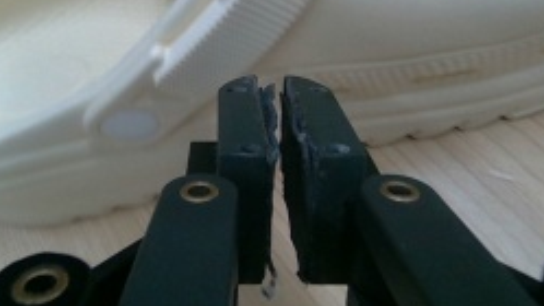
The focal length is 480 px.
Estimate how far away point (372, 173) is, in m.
0.078
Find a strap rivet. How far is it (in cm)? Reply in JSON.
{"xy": [132, 125], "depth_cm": 14.4}
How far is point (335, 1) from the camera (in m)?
0.127
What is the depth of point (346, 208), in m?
0.076
